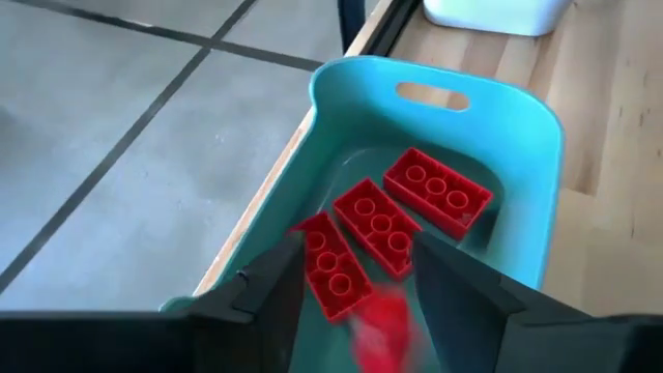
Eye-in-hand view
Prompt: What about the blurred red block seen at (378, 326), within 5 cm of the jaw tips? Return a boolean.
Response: False

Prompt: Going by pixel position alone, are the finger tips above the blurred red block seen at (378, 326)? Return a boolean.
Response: True

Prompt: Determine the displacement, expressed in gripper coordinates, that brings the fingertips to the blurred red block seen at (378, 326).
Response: 1.5 cm right, 8.3 cm down, 5.6 cm forward

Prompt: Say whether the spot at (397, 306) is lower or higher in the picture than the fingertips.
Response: Lower

